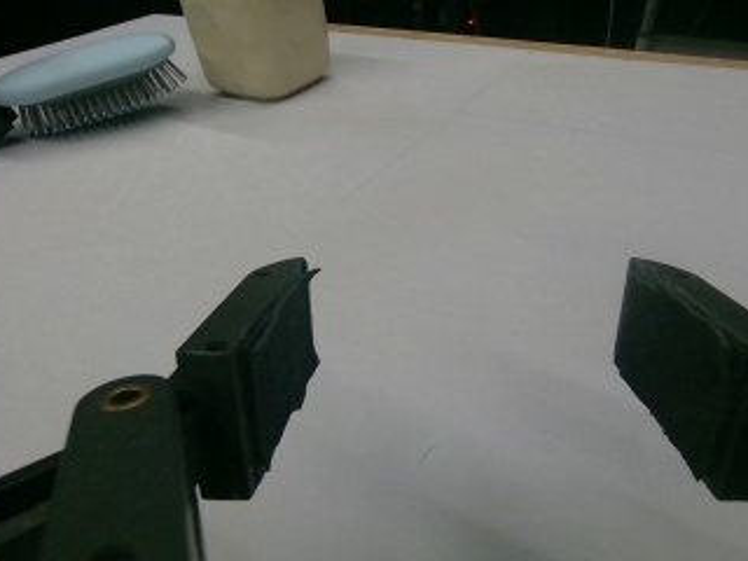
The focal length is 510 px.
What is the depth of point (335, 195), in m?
0.263
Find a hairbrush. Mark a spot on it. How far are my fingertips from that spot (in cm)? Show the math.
Where the fingertips would meet: pixel (464, 309), depth ~ 11.2 cm
Hairbrush: pixel (80, 75), depth ~ 32.5 cm
Forward = object depth - fingertip depth = 32.5 - 11.2 = 21.3 cm
Right of the fingertips ~ -23.1 cm
Down from the fingertips ~ -13.8 cm
Total distance = sqrt(forward**2 + right**2 + down**2) = sqrt(21.3**2 + (-23.1)**2 + (-13.8)**2) = 34.3 cm
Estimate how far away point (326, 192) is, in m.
0.266
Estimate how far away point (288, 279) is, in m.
0.089
